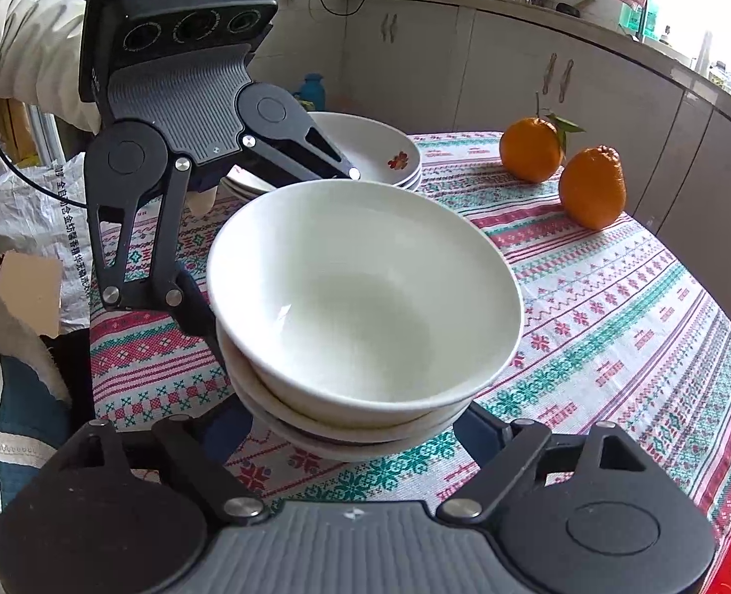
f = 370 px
### Work out how far pixel (334, 331) is from the camera's viewpoint. [centimetres] A rough figure will do.
15 cm

### Let me know the depth of pixel (666, 288). [centimetres] A rough figure will do.
31 cm

### between pixel (415, 269) and pixel (291, 16) which is further from camera
pixel (291, 16)

### Give the depth of pixel (280, 480) relative to the camera. [centimetres] A rough figure will do.
16 cm

### Along the viewing direction, how far away is pixel (624, 352)? [centimetres] A rough figure will do.
24 cm

### Checking: how far is pixel (420, 480) from my camera right now? [centimetres] A rough figure will do.
17 cm

### Estimate the true distance between pixel (291, 16) and pixel (415, 269). [centimetres] A rough figure will do.
186 cm

